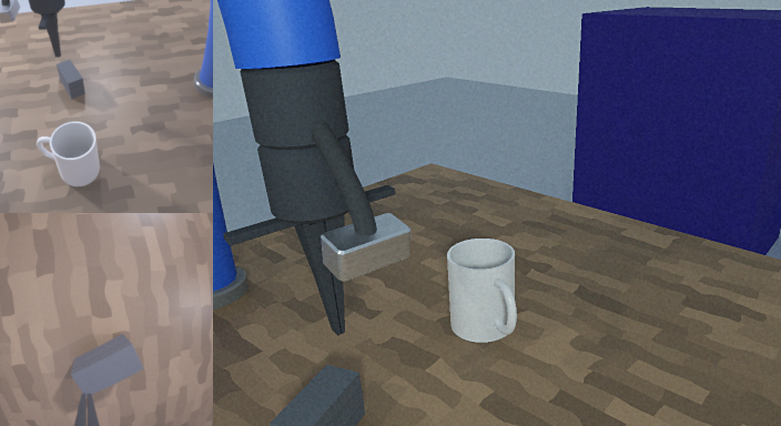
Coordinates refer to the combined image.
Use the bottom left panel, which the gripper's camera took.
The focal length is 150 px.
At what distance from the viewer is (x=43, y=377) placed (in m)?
0.213

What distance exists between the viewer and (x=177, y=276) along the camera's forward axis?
0.215m

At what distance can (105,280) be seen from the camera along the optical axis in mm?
204

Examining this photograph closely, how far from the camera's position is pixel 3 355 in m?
0.201

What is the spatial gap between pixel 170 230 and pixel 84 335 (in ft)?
0.688

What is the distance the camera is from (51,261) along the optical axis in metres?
0.192

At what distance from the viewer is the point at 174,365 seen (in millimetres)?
236

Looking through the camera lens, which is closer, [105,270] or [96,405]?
[105,270]

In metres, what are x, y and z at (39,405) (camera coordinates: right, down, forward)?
(-0.112, 0.148, 0.219)

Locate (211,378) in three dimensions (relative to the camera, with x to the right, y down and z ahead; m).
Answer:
(0.221, 0.119, 0.254)

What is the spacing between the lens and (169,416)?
254mm

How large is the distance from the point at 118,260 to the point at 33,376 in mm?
216

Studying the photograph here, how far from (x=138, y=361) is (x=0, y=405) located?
0.266m

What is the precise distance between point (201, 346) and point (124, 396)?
159 millimetres

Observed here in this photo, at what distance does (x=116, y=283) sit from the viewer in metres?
0.206
